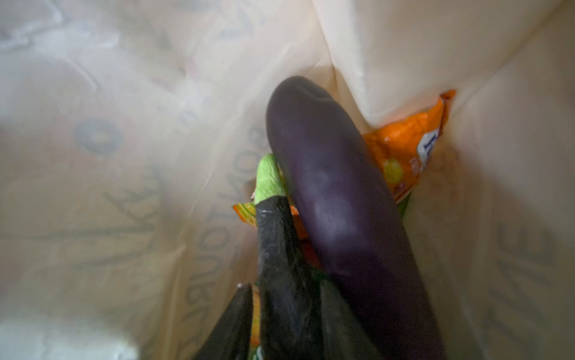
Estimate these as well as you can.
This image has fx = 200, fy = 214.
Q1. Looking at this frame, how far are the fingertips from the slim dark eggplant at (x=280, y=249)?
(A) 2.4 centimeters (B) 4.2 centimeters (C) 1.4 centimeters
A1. (A)

